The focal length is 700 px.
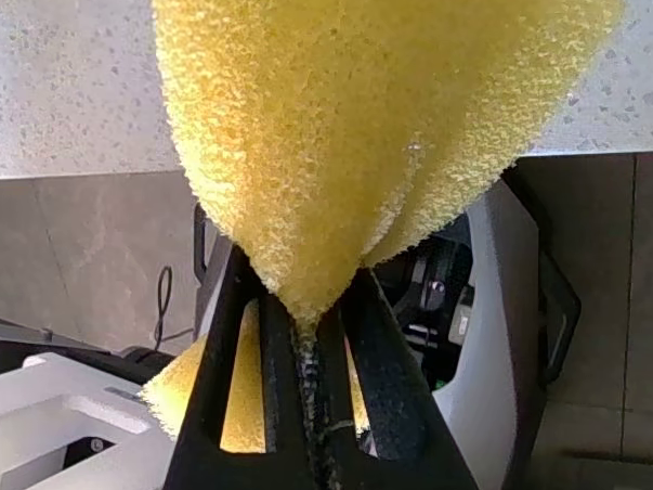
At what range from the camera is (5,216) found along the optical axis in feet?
5.801

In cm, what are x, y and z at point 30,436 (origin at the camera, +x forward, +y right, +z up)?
(39.2, -17.7, -11.4)

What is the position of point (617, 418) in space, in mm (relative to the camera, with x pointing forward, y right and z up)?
(1282, 500, -304)

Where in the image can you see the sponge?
(365, 76)

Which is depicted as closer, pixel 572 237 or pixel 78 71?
pixel 78 71

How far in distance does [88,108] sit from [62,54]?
3.0 cm

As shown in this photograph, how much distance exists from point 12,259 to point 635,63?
180.1 centimetres

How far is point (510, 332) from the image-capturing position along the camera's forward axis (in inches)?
44.49

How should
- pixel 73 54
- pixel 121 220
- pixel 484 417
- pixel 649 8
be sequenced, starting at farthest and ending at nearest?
pixel 121 220
pixel 484 417
pixel 73 54
pixel 649 8

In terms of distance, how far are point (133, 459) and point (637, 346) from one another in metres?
1.064

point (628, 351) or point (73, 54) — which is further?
point (628, 351)

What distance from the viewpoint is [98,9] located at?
33.3cm

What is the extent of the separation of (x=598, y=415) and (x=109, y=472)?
3.695 feet

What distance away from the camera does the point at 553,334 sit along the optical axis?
3.957 feet

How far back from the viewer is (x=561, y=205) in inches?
47.61

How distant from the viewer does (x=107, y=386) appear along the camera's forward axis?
18.36 inches

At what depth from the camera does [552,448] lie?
1.335 meters

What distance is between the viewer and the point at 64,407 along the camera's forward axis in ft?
1.410
